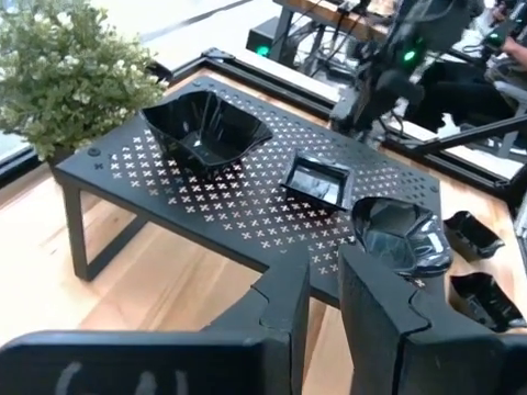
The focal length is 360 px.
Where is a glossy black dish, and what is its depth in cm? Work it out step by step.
Pixel: (397, 228)
Edge pixels: (356, 201), (449, 267)
Apparent span = sqrt((449 - 356)^2 + (267 - 201)^2) = 114 px
True span: about 8.9 cm
Distance = focal length * true span / apparent span = 360 * 8.9 / 114 = 28.1 cm
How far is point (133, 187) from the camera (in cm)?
27.1
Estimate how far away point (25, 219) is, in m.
0.388
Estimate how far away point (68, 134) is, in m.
0.331
